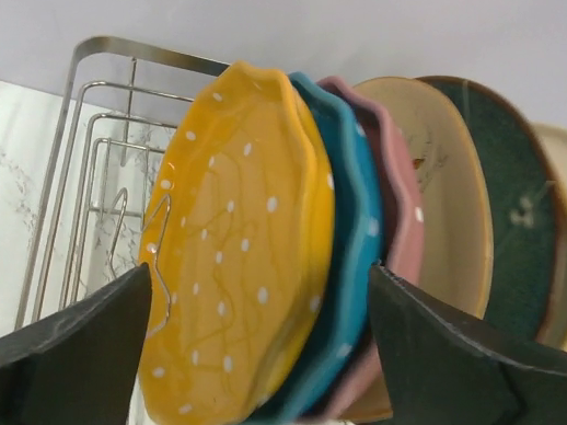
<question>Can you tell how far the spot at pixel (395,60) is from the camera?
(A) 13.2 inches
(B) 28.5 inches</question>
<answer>(A)</answer>
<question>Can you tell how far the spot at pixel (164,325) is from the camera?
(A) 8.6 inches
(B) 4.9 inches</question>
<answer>(A)</answer>
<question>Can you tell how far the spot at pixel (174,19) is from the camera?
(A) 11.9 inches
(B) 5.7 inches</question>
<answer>(A)</answer>
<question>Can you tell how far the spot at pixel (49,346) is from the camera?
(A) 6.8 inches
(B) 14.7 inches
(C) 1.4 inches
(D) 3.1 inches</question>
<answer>(D)</answer>
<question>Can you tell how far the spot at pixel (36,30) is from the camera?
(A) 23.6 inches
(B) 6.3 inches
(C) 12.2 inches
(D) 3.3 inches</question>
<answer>(C)</answer>
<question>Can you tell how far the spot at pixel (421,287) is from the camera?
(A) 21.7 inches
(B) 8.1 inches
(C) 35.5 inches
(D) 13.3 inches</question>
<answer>(B)</answer>
